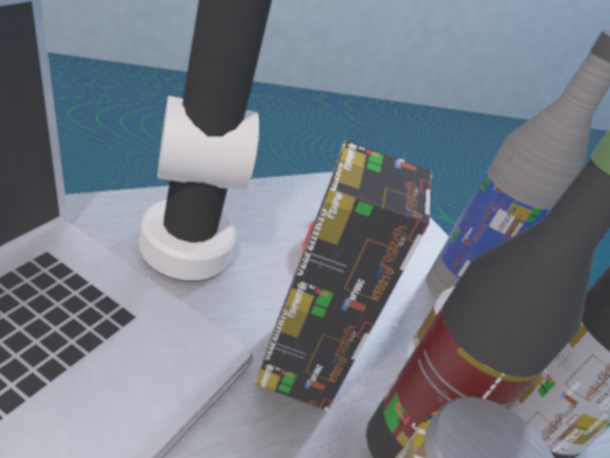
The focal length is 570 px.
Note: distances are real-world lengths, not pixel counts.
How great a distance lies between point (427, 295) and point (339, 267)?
0.279m

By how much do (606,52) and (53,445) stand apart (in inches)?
20.58

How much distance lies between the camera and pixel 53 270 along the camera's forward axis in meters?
0.502

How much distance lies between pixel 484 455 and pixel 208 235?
0.323 m

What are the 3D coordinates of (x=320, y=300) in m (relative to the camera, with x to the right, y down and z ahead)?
(0.011, 0.052, 0.418)

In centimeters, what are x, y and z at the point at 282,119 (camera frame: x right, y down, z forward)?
(-11.3, -53.5, 282.0)

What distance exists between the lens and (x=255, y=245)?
24.76 inches

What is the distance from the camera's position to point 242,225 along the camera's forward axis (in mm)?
649

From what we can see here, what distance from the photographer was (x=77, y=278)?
0.503 m

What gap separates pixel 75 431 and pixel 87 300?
4.94 inches

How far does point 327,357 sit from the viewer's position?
0.450 meters

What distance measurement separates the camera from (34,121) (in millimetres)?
481

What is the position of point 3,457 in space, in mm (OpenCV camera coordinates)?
(-201, 152, 368)

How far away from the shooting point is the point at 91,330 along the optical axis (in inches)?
18.33

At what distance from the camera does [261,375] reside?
0.478 m

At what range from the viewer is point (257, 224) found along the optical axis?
65.9 cm

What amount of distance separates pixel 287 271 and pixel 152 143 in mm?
1873
